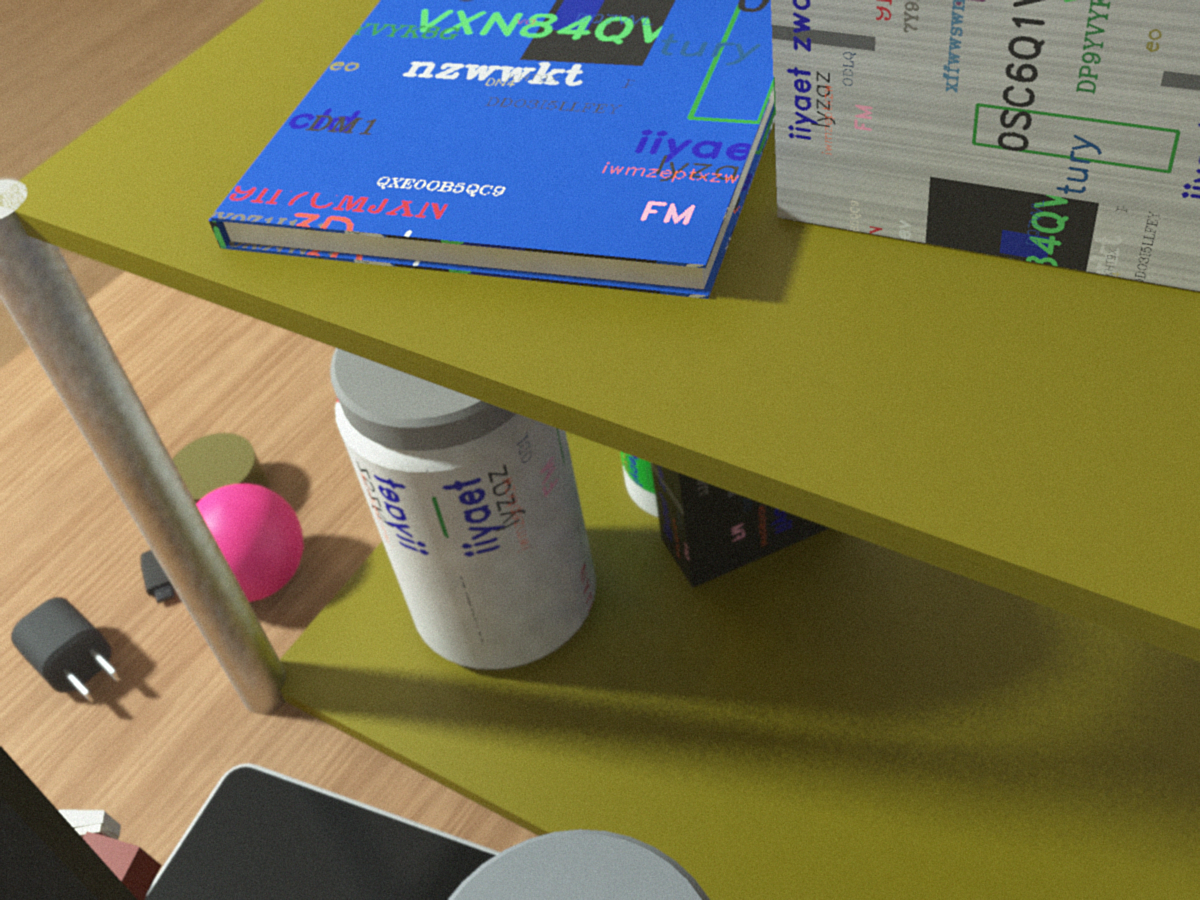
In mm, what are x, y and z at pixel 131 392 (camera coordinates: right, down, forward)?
(-148, -18, 411)

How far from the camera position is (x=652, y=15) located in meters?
0.36

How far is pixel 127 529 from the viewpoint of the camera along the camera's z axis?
60.9 centimetres

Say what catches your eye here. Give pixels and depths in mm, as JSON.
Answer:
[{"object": "ball", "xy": [255, 536], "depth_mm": 537}, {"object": "plug", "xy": [62, 645], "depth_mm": 532}]

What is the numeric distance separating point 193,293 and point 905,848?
29.7 centimetres

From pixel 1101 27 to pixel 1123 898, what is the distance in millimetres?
301

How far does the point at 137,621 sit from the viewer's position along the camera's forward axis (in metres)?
0.57

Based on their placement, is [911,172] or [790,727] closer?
[911,172]

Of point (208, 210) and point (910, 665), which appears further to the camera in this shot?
point (910, 665)

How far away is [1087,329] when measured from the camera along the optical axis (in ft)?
0.89

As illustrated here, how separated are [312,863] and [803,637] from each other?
0.20 meters

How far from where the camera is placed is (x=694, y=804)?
469 millimetres

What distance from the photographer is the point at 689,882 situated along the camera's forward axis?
0.31 metres

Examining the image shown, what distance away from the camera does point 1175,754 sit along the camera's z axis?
45.9cm

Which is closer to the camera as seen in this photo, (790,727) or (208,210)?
(208,210)

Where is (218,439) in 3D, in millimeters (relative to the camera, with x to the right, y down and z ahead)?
(-178, -5, 610)

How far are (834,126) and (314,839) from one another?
32.8cm

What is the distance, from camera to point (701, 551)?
0.52m
